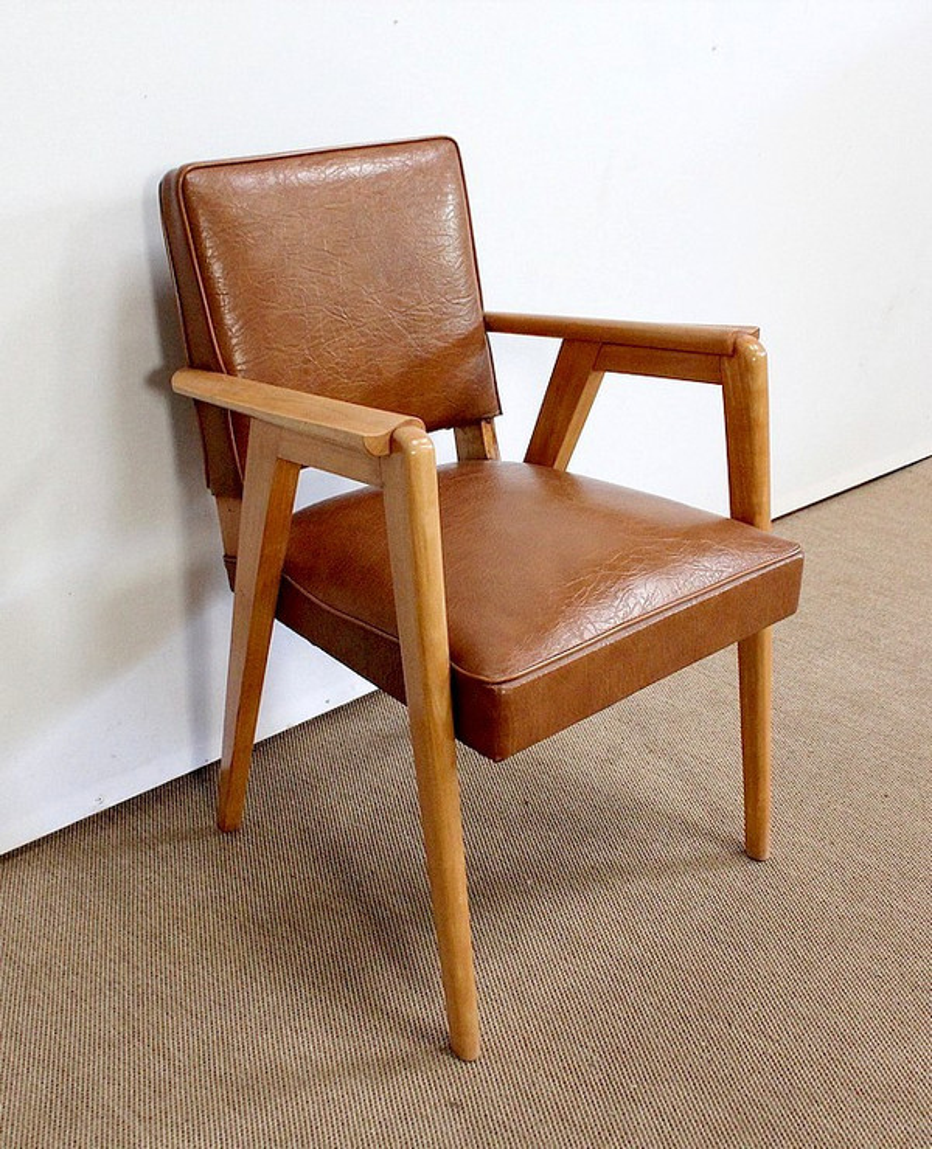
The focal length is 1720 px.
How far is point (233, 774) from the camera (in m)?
1.995
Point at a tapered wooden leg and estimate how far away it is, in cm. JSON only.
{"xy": [434, 716], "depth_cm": 160.1}
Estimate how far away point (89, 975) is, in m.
1.833
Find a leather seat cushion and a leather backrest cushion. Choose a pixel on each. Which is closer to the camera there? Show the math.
Leather seat cushion: at (539, 592), depth ≈ 166.3 cm
Leather backrest cushion: at (337, 275), depth ≈ 190.9 cm
Depths: 166.3 < 190.9
Answer: leather seat cushion
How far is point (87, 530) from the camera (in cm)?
198.3
